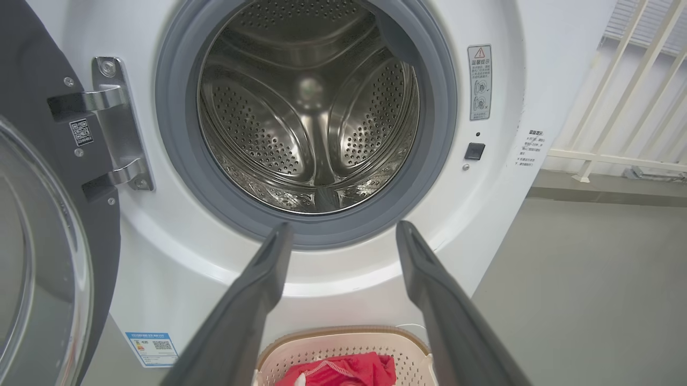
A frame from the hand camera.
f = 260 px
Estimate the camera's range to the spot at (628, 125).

1.307 m

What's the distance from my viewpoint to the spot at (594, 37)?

0.236 m

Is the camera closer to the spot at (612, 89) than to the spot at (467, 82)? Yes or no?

No

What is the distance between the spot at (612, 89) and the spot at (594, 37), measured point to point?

1.554 m

